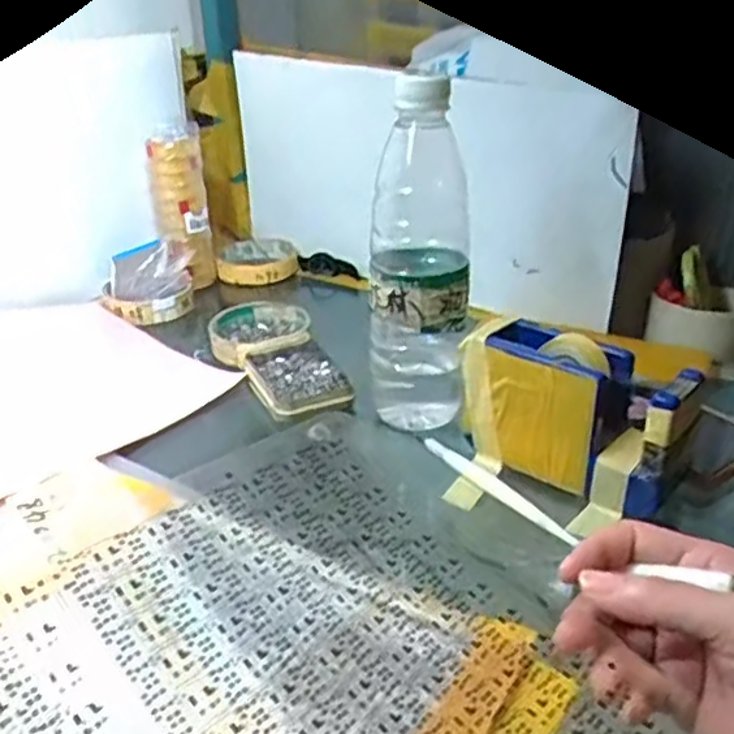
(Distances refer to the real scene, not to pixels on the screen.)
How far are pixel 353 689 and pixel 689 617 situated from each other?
0.419 feet

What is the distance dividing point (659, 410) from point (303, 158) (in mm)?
507

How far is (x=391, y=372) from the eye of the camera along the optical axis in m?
0.53

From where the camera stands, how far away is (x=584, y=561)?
32.0 cm

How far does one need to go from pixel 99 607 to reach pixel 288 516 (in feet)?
0.27

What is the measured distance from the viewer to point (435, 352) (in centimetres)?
56.3

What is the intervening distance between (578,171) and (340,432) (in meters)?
0.41

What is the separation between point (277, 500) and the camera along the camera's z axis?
1.038ft

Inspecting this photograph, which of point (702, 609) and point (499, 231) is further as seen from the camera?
point (499, 231)

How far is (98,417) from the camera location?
557mm

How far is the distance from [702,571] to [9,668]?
0.25 meters

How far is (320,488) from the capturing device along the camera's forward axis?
1.075ft

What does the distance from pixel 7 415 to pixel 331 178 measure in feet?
1.26

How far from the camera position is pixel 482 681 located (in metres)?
0.28

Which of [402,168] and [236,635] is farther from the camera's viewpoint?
[402,168]

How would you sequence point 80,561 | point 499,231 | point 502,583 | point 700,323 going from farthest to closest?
point 499,231, point 700,323, point 502,583, point 80,561

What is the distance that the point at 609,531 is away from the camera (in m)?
0.33

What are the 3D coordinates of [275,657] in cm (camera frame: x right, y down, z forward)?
(-3.2, 10.0, 26.6)

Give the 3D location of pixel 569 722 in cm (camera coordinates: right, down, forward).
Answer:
(7.0, 12.3, 26.7)

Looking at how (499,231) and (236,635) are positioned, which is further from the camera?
(499,231)

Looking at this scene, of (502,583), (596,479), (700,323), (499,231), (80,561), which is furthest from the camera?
(499,231)

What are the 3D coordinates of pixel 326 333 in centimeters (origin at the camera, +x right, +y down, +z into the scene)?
(-4.5, -3.7, 85.3)

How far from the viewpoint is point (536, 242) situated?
0.76 m
